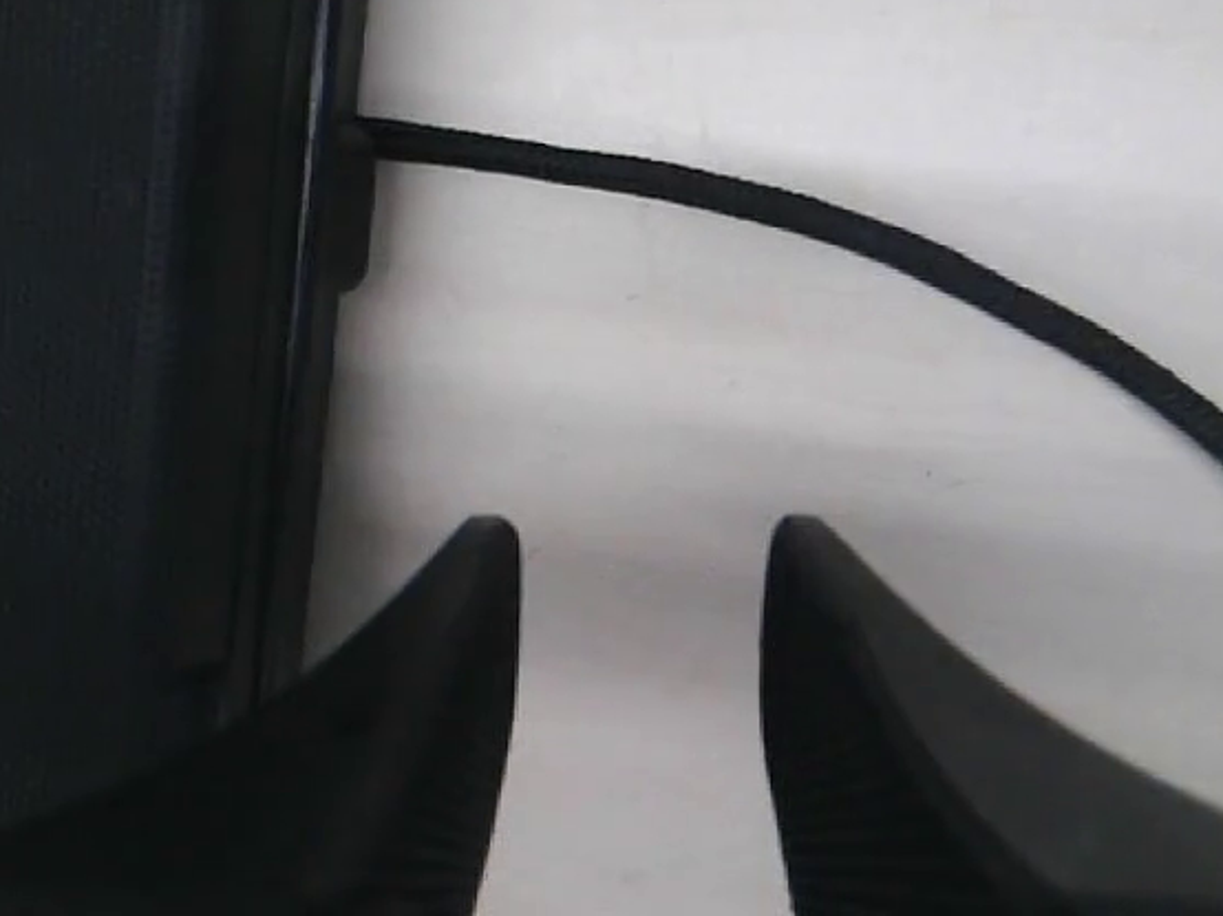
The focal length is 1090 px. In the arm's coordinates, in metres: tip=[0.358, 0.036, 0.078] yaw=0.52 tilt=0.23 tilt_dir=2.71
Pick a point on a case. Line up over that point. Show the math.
Case: at (111, 296)
Going straight down, the gripper lands at: (674, 452)
Offset right in the image ≈ -0.077 m
Offset up in the image ≈ 0.033 m
Image right, in the arm's axes = (cos(yaw), sin(yaw)) = (cos(0.52), sin(0.52)) = (0.868, 0.497)
Image up, in the arm's axes = (-sin(yaw), cos(yaw)) = (-0.497, 0.868)
Move = offset right × image right + offset up × image up = -0.077 × (0.868, 0.497) + 0.033 × (-0.497, 0.868) = (-0.083, -0.010) m
New position = tip + move = (0.358, 0.036) + (-0.083, -0.010) = (0.275, 0.026) m
Length of the move = √((-0.083)² + (-0.010)²) = 0.084 m
Lined up before moving (within 0.02 m)? 0.084 ≥ 0.02, so no
